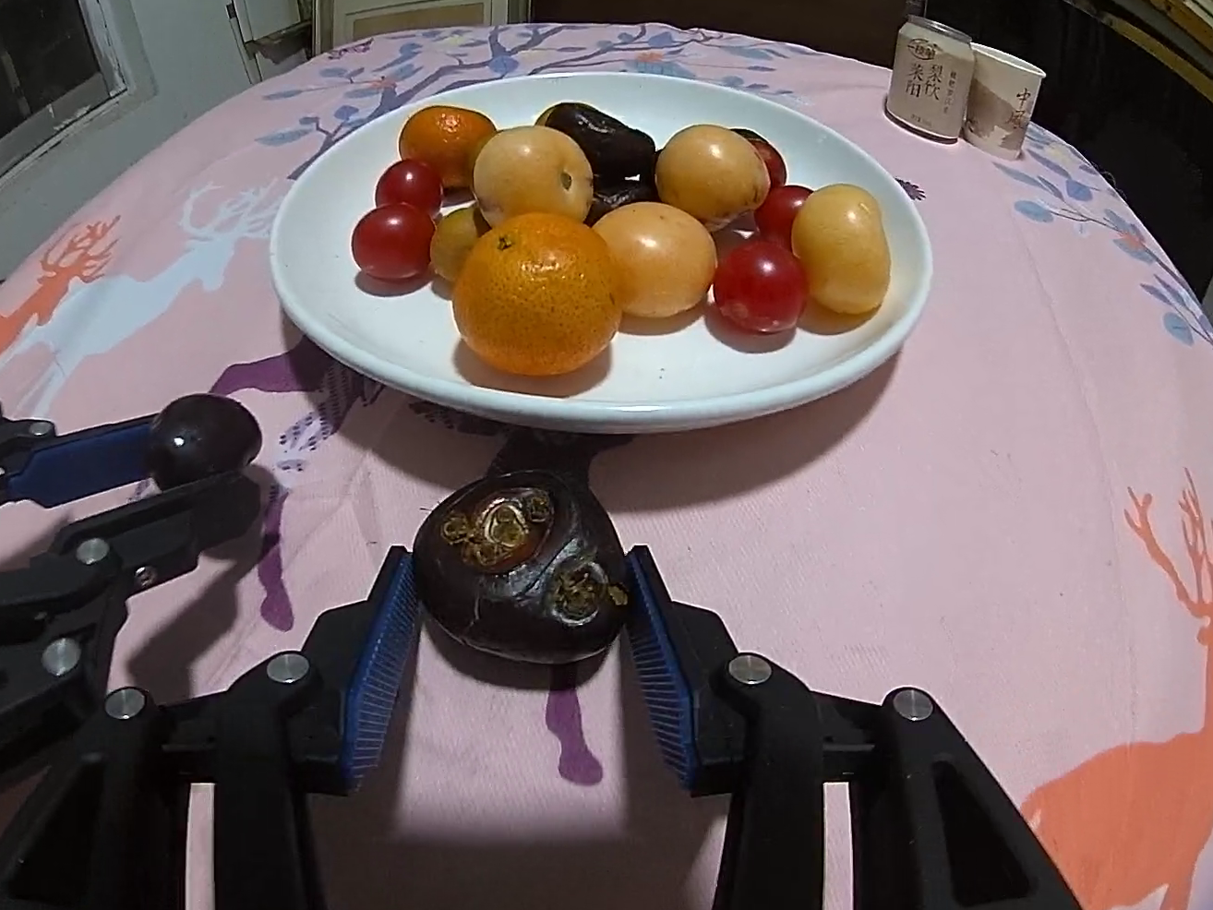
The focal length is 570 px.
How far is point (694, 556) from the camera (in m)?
0.14
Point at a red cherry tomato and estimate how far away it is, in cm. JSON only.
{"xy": [761, 278], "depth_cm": 15.8}
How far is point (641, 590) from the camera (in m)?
0.10
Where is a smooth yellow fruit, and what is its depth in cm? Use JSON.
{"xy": [838, 236], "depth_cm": 15.1}
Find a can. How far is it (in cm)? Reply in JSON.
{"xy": [935, 57], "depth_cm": 26.2}
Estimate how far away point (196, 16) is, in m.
0.97
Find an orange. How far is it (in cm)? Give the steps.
Position in the image: (535, 303)
Edge pixels: (454, 305), (616, 285)
Size in pixels = √((616 − 454)² + (305 − 285)²) = 163 px
Real size ≈ 4.4 cm
Distance from the camera = focal length × real size ÷ size in pixels = 570 × 4.4 ÷ 163 = 15.4 cm
